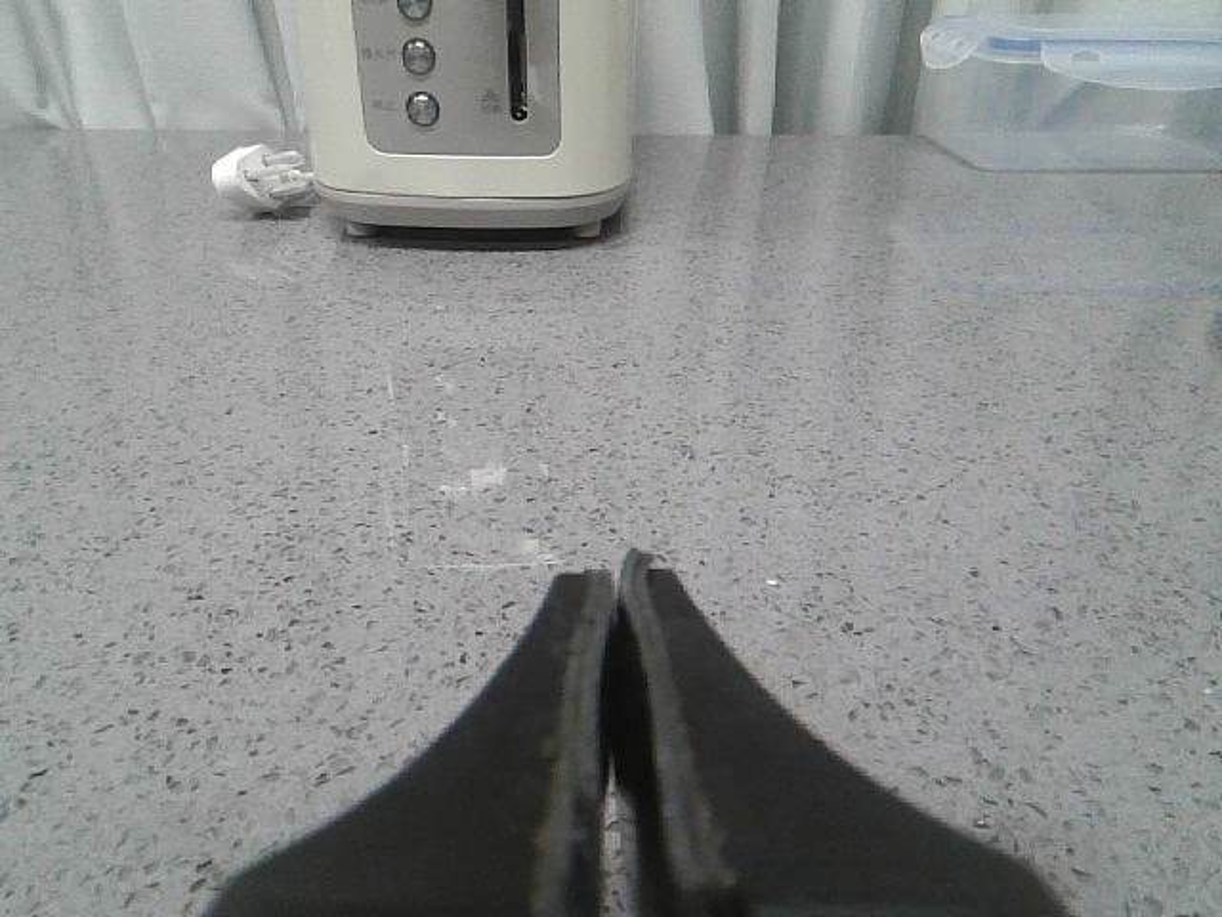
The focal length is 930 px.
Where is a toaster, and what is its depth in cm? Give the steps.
Position in the image: (461, 113)
Edge pixels: (308, 118), (629, 118)
Apparent span = 629 − 308 = 321 px
Actual span ≈ 13.9 cm
Distance = focal length × actual span ÷ apparent span = 930 × 13.9 ÷ 321 = 40.3 cm
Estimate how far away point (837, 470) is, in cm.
26.8
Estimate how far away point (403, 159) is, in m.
0.402
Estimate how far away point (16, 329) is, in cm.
34.5
